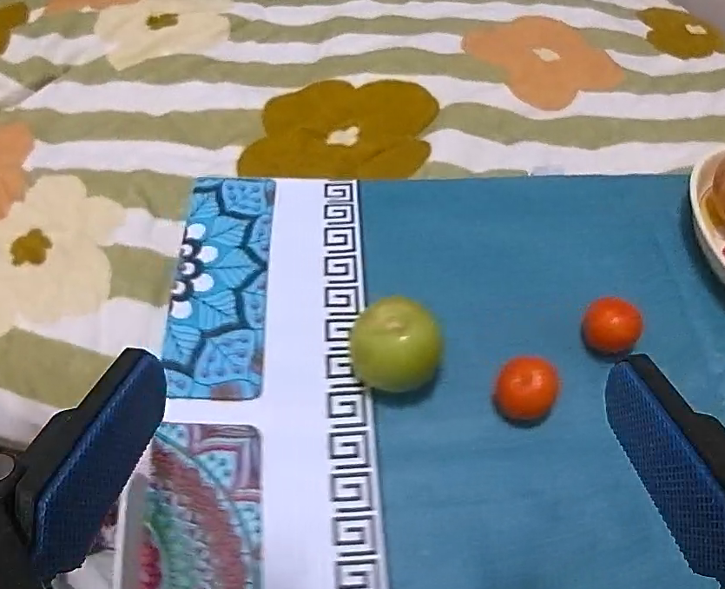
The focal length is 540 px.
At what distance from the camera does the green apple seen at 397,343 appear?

11.0 inches

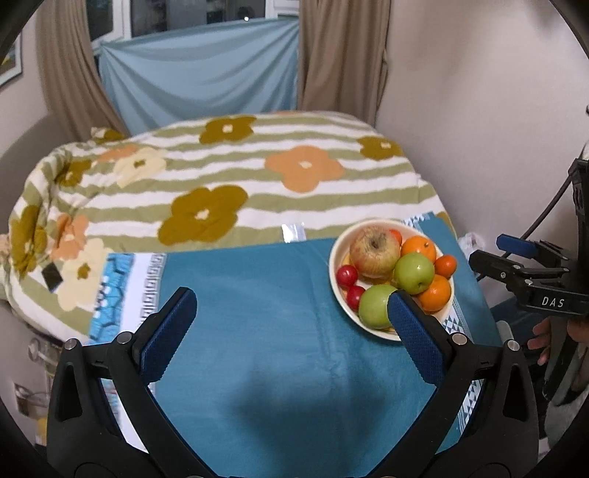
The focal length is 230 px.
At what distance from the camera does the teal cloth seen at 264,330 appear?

10.4 inches

